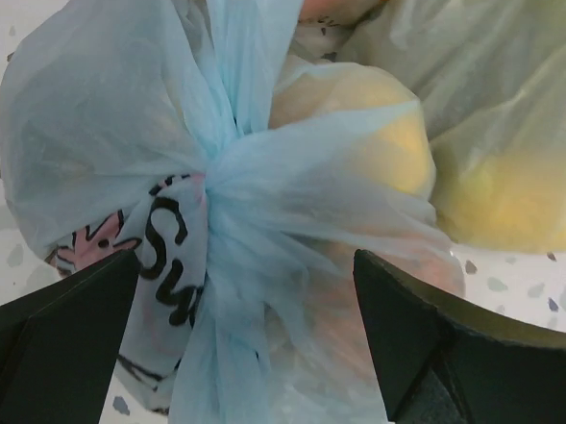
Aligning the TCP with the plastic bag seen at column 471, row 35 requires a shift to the right.
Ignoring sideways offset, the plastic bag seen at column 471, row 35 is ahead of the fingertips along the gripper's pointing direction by 9.4 centimeters.
